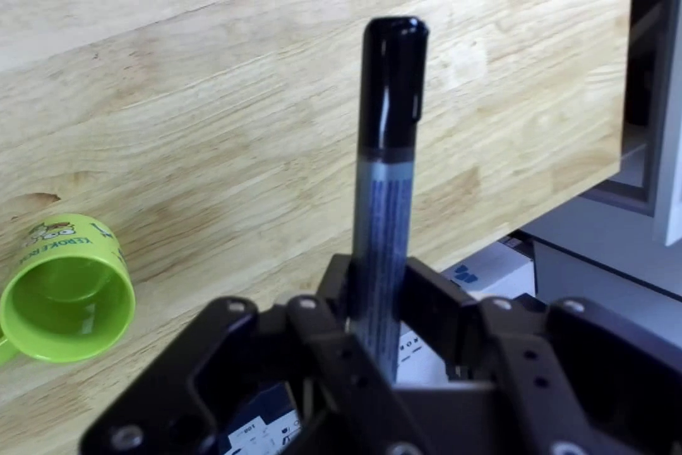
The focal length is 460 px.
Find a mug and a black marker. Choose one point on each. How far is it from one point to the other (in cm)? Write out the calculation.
Mug: at (67, 302), depth ≈ 40.3 cm
Black marker: at (395, 35), depth ≈ 13.8 cm
Gap across the image ≈ 25.7 cm
Depth gap = 40.3 − 13.8 = 26.5 cm
Straight-line distance = √(gap across the image² + depth gap²) = √(25.7² + 26.5²) = 36.9 cm
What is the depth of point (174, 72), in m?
0.39
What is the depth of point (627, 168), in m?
0.79
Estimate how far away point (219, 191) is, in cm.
44.0
